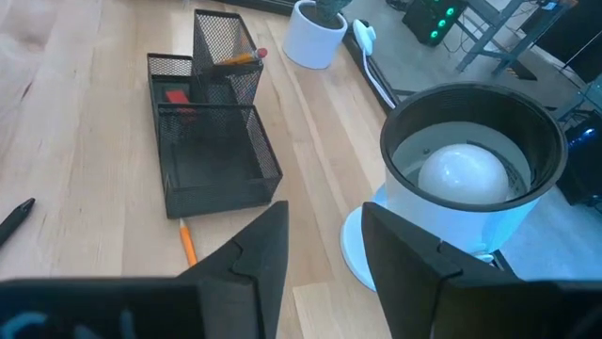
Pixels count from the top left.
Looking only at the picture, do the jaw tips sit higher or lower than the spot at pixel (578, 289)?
Higher.

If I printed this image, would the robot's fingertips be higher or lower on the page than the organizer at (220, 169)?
Lower.

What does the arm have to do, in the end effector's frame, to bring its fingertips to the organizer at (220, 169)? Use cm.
Left 9.8cm, down 6.2cm, forward 21.9cm.

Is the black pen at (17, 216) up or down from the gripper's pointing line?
Down.

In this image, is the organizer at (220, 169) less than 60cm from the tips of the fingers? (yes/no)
Yes.

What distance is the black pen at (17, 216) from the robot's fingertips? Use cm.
About 26.8cm.

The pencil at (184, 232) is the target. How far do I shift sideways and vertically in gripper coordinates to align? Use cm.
Left 11.6cm, down 9.6cm.

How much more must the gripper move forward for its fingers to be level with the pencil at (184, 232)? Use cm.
About 14.6cm.

